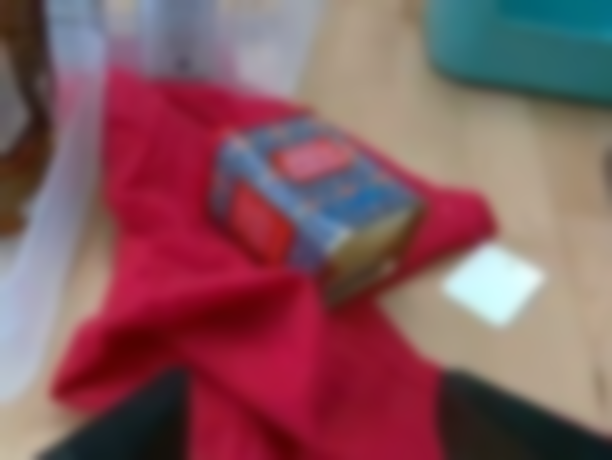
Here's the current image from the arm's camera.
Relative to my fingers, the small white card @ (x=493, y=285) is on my right.
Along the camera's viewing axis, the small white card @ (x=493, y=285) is 29.7 cm out.
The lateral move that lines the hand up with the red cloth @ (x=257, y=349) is 0.5 cm to the left.
